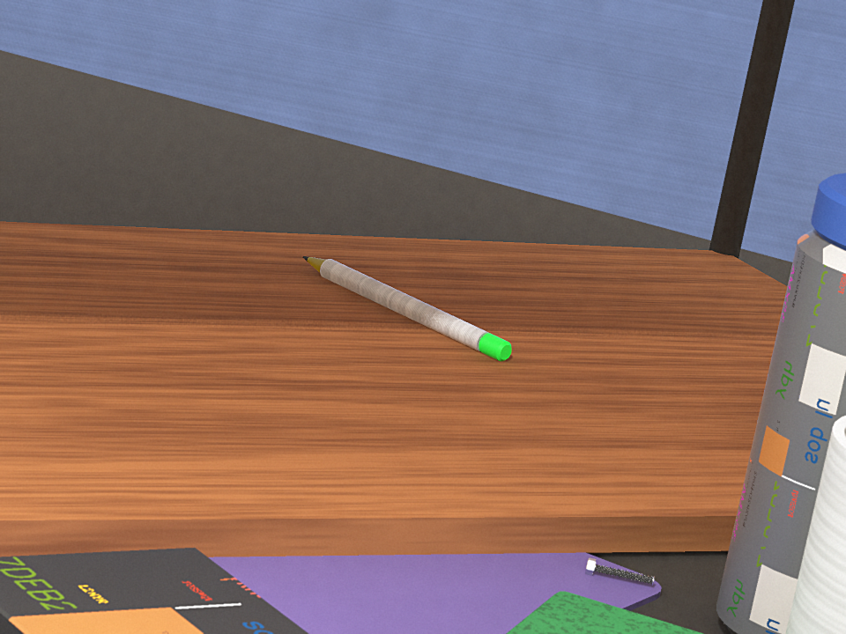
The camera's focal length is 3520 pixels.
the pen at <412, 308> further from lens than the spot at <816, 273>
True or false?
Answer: true
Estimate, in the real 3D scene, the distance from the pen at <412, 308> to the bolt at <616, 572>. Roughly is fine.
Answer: 0.2 m
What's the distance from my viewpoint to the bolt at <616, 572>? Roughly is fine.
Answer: 1.1 m
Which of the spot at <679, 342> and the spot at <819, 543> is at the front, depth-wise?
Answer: the spot at <819, 543>
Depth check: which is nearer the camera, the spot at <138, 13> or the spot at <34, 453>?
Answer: the spot at <34, 453>
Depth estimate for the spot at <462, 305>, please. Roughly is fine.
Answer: 1.3 m
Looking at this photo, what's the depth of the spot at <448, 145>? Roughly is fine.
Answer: 3.6 m
